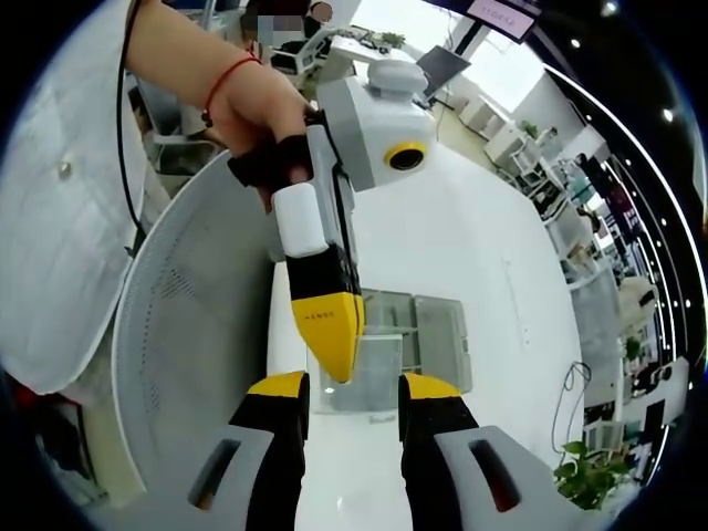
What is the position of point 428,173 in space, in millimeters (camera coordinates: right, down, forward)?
(206, -274, 595)

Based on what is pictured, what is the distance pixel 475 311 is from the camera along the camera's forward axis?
43.1cm

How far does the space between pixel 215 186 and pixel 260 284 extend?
15.8cm

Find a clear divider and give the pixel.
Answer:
(376,382)

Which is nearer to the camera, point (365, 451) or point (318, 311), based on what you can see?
point (318, 311)

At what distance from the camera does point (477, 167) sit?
0.79 meters

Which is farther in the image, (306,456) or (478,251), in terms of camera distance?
(478,251)

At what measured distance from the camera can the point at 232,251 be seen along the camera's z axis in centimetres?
26.2

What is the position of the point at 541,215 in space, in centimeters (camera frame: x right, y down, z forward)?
(309.2, -92.1, 290.6)

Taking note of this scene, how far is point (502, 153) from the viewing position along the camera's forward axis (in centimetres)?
274.9

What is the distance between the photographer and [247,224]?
27.9cm

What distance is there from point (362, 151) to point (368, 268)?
266 mm

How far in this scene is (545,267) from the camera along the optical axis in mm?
693

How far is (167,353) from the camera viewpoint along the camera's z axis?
5.88 inches

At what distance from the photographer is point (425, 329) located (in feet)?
1.11

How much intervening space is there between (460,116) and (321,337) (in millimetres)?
5105

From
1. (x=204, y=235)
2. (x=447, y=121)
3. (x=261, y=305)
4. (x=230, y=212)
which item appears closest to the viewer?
(x=204, y=235)

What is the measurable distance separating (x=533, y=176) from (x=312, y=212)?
3797 mm
